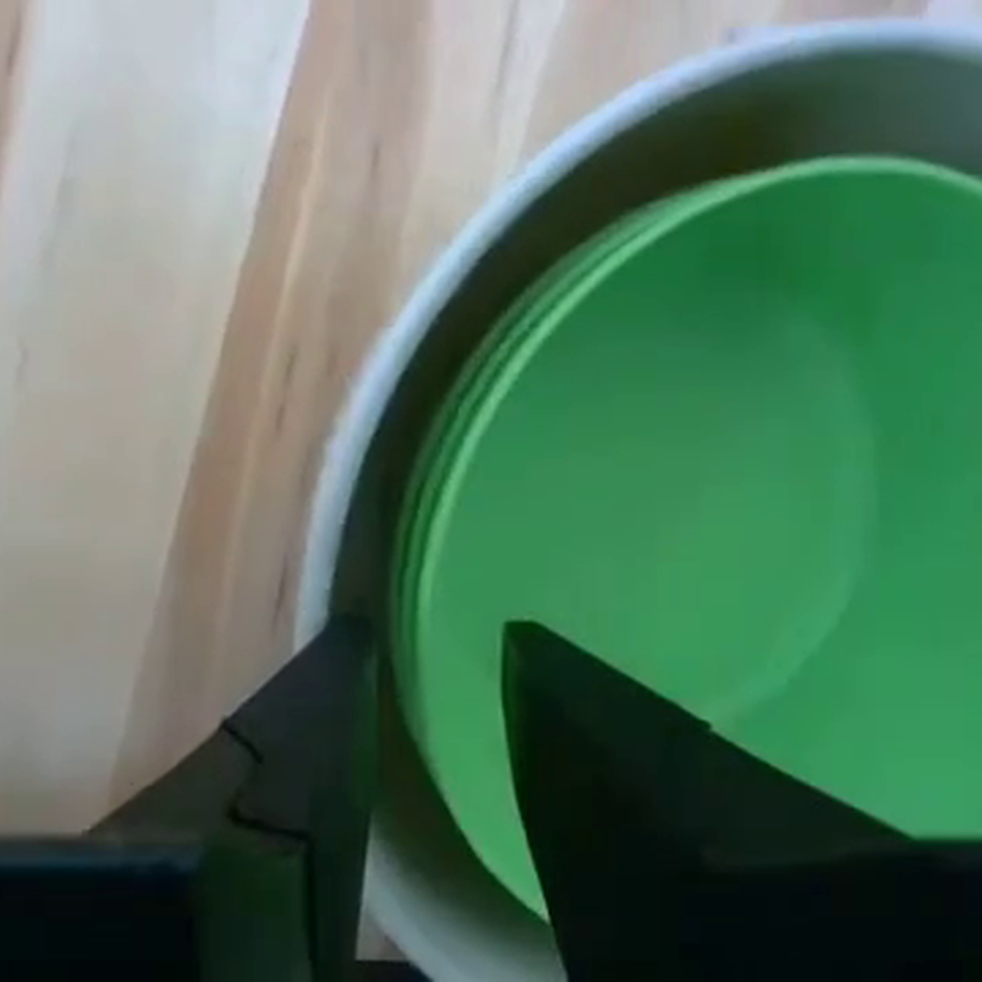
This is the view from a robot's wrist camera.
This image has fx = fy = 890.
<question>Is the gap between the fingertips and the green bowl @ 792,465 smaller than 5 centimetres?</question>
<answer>no</answer>
